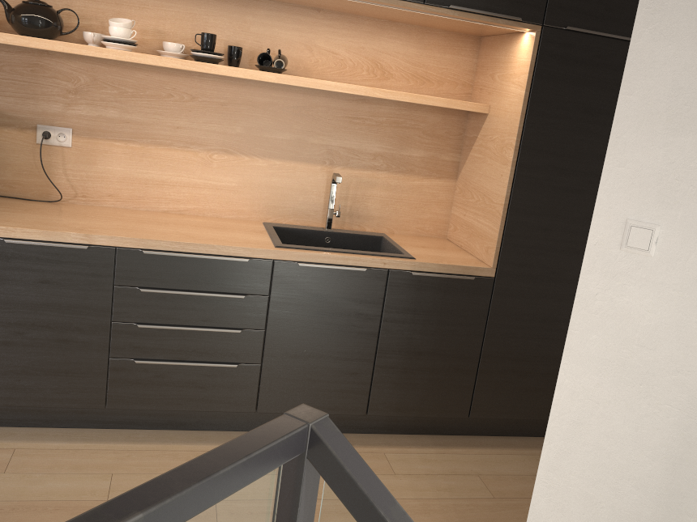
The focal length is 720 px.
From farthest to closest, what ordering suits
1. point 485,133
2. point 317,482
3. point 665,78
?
point 485,133 → point 665,78 → point 317,482

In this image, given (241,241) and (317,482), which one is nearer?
(317,482)

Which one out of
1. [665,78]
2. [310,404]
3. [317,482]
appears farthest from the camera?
[310,404]

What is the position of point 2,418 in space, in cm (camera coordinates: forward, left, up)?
(295, 141, -64)

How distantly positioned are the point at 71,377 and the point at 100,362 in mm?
130

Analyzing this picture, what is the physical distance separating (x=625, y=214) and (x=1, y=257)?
2232mm

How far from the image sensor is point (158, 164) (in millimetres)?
3359

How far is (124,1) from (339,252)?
4.74 ft

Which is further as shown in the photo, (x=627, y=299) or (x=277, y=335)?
(x=277, y=335)

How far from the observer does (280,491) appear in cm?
118

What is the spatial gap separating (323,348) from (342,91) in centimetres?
114

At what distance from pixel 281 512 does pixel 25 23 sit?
248cm

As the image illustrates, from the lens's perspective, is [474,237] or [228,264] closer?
[228,264]

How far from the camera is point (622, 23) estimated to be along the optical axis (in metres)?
3.04

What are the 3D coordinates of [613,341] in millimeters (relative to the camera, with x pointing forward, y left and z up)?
(1819, -674, -207)

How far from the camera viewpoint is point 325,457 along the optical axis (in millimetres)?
1123

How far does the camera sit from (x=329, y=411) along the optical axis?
321 centimetres

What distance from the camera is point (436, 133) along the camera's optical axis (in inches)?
142

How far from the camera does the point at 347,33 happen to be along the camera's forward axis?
3393 mm

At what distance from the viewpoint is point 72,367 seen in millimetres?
2911

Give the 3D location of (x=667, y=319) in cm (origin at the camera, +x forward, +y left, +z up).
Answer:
(174, -78, -14)

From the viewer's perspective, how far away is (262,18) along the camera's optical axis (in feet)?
10.8

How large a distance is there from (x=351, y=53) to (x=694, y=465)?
239 centimetres
